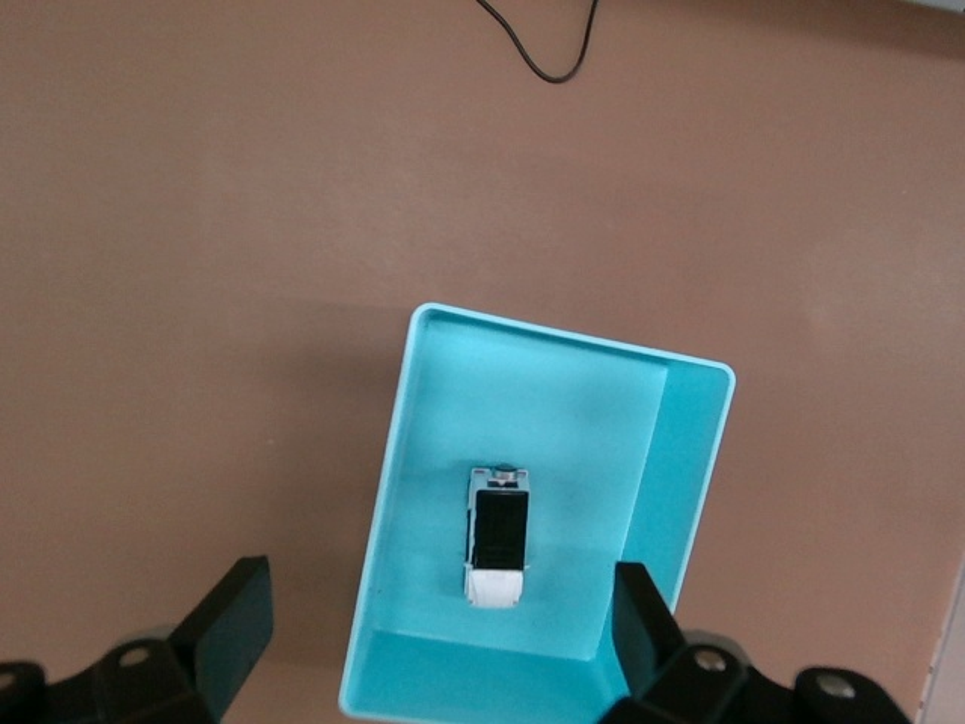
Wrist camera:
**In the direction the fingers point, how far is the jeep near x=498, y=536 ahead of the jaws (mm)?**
302 millimeters

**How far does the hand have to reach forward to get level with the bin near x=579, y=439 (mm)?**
362 millimeters

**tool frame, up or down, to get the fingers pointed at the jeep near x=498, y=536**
down

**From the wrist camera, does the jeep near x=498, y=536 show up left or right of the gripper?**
right

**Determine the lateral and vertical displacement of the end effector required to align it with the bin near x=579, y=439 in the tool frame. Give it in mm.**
right by 99 millimeters; down by 51 millimeters

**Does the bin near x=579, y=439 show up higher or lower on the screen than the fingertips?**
higher

